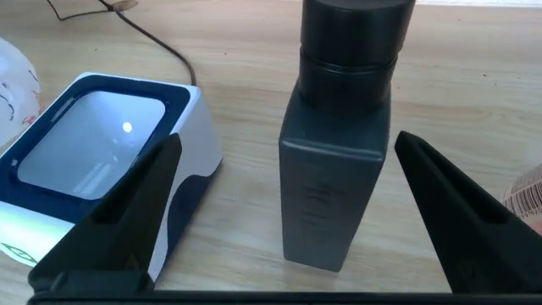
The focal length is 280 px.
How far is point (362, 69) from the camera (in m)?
0.080
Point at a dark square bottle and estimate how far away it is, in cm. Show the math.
Pixel: (326, 183)
Edges: (284, 118), (388, 138)
Apparent size = sqrt((388 - 284)^2 + (138 - 118)^2) = 106 px
Actual size ≈ 3.4 cm
Depth = focal length * actual size / apparent size = 280 * 3.4 / 106 = 9.0 cm
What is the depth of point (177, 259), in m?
0.172
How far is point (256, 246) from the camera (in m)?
0.175
